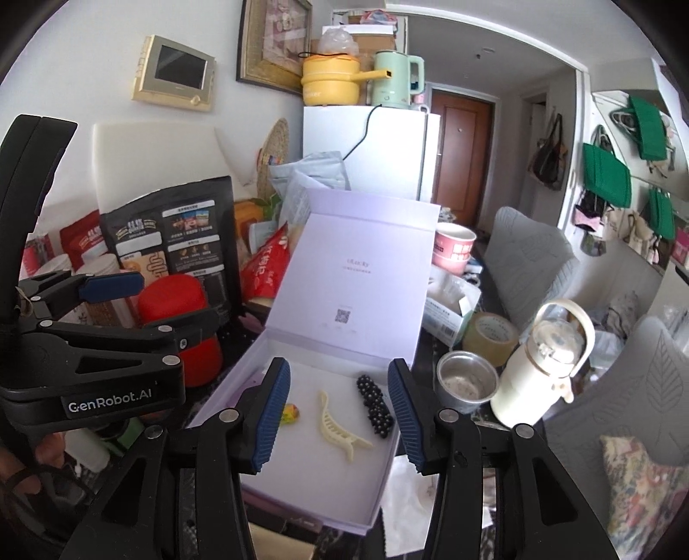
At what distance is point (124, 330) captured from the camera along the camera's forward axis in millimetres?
86

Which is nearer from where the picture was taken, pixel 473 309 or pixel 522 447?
pixel 522 447

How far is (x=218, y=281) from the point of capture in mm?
398

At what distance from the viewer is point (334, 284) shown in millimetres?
404

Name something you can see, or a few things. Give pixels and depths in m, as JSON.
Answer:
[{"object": "dotted clip", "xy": [374, 405], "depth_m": 0.323}]

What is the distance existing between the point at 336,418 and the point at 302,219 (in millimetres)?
341

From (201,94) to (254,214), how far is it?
341 millimetres

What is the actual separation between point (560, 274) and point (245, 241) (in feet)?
2.23

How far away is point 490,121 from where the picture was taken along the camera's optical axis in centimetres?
263.1

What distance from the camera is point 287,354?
40.8 cm

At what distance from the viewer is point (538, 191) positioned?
5.628 ft

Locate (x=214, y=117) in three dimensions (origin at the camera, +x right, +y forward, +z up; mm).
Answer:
(-320, 518, 453)

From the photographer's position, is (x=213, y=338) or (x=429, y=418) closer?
(x=429, y=418)

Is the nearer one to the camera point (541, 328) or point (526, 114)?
point (541, 328)

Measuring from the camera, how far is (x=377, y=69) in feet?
2.39

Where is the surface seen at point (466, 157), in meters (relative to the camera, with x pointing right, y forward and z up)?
(1.791, 3.070, 1.920)

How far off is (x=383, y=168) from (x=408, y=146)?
0.13m

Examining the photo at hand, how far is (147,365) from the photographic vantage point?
0.249 feet
